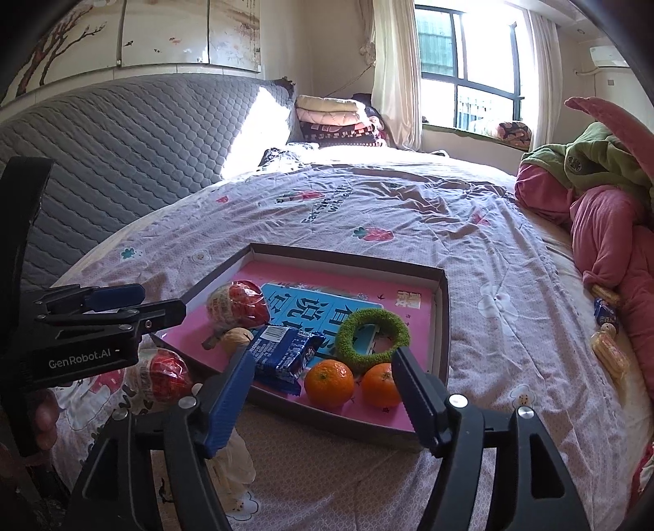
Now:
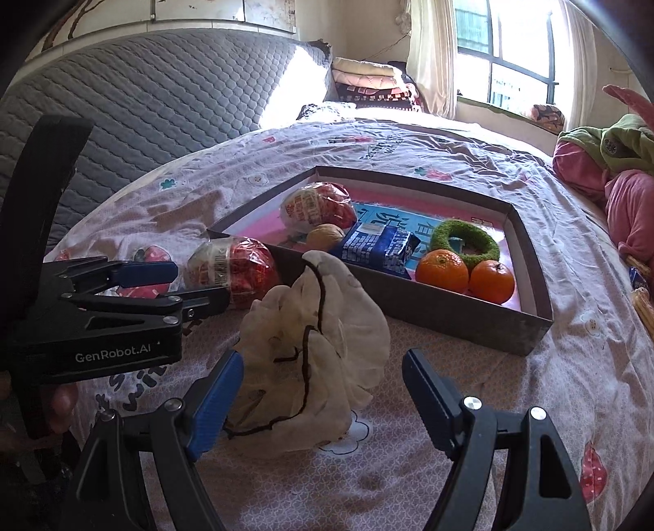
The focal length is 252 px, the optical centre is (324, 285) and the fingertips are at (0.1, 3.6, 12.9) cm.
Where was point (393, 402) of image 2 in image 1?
[277, 490]
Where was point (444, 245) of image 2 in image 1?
[344, 345]
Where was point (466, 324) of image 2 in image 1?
[346, 432]
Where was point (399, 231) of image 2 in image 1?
[300, 334]
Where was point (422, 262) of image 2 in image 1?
[308, 373]
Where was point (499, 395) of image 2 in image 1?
[375, 492]
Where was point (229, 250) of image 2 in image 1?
[150, 363]
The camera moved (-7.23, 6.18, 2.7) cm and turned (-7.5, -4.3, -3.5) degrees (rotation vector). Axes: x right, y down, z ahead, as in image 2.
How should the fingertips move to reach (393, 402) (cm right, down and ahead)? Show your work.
In image 1: (277, 490)
Lens distortion: too large to triangulate
Depth ≈ 13.1 cm
Right of the camera ≈ 4.0 cm
Down from the camera ≈ 6.8 cm
From the fingertips = (right, down, depth) − fingertips = (4.0, 6.8, 13.1) − (0.1, 3.6, 12.9) = (3.9, 3.2, 0.2) cm
Is that point where the fingertips would close? no
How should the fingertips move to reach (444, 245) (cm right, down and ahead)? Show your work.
In image 1: (344, 345)
Lens distortion: too large to triangulate
Depth ≈ 20.2 cm
Right of the camera ≈ 10.6 cm
Down from the camera ≈ -3.6 cm
From the fingertips = (right, down, depth) − fingertips = (10.6, -3.6, 20.2) − (0.1, 3.6, 12.9) = (10.5, -7.2, 7.3) cm
Is that point where the fingertips would close? no
